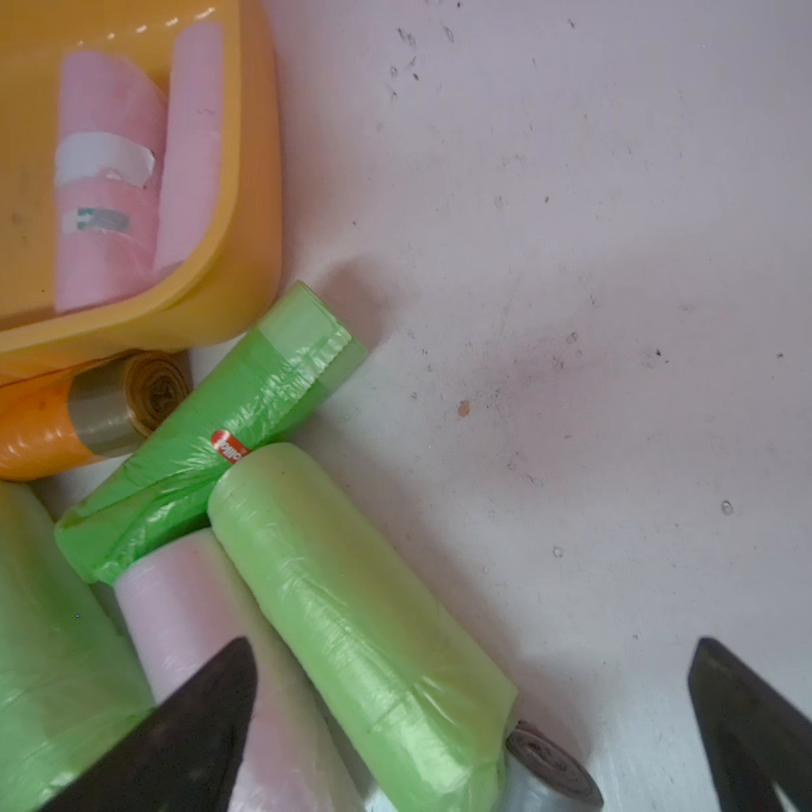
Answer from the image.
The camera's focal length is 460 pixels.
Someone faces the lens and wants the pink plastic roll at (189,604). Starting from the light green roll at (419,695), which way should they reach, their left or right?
right

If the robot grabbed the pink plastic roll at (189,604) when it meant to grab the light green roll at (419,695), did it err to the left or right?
left

